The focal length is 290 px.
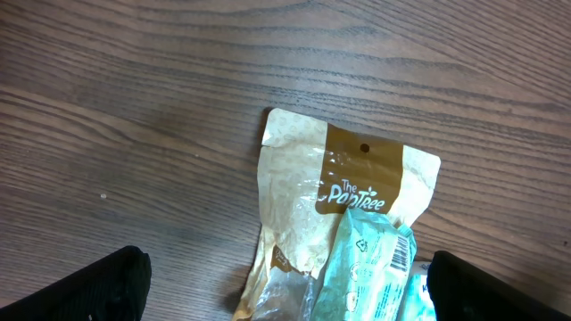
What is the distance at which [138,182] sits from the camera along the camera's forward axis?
0.217 meters

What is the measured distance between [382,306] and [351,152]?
0.376 feet

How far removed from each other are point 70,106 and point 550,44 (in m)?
0.374

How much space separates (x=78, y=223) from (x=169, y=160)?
0.085 m

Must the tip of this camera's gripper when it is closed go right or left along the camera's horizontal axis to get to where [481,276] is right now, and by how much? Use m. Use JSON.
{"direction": "right", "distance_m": 0.051}

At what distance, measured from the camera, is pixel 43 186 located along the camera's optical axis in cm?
20.9

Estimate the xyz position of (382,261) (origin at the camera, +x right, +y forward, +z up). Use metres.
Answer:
(0.069, 0.208, -0.072)

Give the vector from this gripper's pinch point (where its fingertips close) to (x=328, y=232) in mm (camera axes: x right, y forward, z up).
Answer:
(30, 106, -15)

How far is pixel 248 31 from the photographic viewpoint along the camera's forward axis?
20.5 centimetres

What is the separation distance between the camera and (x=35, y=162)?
0.671ft

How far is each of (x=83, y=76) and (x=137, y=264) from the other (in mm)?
165

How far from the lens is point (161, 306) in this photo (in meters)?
0.241

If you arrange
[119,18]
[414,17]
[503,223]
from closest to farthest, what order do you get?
[119,18] → [414,17] → [503,223]

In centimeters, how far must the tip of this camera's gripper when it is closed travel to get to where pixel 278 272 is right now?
14.5

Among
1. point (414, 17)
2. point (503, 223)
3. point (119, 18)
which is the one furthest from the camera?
point (503, 223)

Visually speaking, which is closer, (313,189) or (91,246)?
(313,189)

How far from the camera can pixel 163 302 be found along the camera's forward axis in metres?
0.241

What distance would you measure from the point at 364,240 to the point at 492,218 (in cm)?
15.6

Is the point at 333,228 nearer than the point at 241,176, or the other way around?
the point at 333,228

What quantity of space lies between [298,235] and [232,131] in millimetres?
90

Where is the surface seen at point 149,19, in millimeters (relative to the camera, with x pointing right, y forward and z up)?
(-93, 195, 97)

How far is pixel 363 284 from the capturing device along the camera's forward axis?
0.654 ft

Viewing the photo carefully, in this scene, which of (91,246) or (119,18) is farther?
(91,246)

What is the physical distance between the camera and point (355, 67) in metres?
0.220

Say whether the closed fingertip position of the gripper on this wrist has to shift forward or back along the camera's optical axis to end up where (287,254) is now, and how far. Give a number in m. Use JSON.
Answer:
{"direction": "forward", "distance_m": 0.108}

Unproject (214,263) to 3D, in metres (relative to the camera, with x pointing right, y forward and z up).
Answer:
(-0.060, 0.239, -0.084)

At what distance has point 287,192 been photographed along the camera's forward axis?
19.5cm
